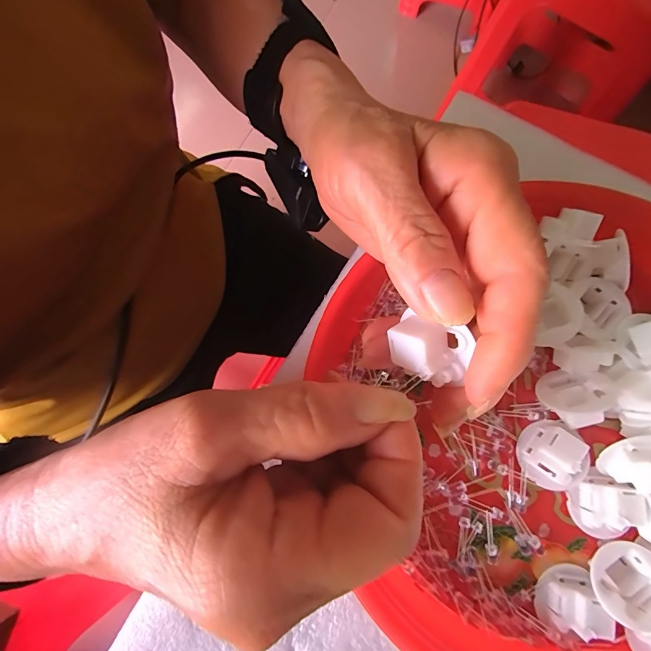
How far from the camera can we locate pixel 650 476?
0.16 metres

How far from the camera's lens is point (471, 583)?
0.565 ft

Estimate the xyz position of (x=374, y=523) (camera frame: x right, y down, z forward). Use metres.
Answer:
(0.013, 0.052, 0.094)

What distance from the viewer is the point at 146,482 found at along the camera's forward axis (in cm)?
9.6

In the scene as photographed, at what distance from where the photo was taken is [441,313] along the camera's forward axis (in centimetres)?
11.1

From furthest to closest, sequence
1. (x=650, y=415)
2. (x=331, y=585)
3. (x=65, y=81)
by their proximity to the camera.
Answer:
(x=65, y=81), (x=650, y=415), (x=331, y=585)

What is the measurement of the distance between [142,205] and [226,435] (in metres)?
0.21

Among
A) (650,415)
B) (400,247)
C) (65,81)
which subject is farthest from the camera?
(65,81)

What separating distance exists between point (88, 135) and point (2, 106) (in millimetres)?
36

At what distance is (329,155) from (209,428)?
98 millimetres

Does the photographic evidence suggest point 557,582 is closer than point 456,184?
No

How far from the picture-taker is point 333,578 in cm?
8.8

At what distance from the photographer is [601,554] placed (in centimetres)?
16.8

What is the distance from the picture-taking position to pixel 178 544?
0.09 metres

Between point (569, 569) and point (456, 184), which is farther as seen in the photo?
point (569, 569)

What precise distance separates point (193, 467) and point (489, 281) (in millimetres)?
101

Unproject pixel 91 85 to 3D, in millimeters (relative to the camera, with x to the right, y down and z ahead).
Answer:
(-123, -126, 188)

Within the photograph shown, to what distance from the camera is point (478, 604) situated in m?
0.17

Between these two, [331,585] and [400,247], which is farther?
[400,247]

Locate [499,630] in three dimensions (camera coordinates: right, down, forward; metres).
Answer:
(0.082, 0.143, 0.168)

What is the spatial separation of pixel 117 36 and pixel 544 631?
368mm

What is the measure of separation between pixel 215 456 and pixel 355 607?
138mm

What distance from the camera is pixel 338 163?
121 mm
